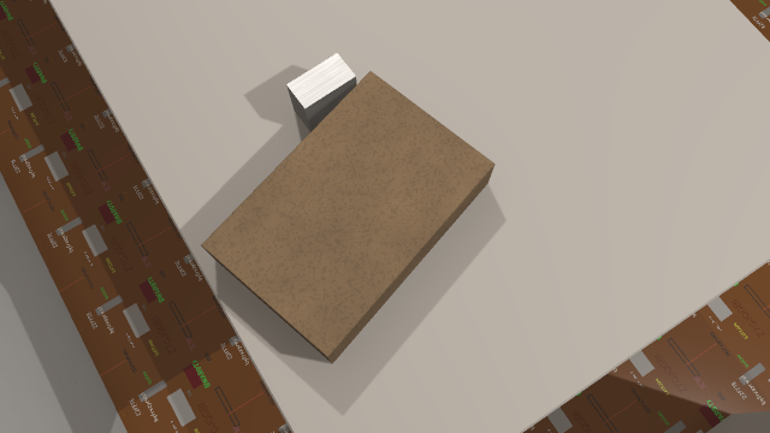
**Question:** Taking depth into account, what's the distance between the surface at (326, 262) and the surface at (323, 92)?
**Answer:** about 7 in

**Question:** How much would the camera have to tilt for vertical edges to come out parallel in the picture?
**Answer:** about 71 degrees

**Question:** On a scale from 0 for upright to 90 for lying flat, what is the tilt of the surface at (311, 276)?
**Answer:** about 90 degrees

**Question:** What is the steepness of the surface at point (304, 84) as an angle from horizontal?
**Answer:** about 0 degrees

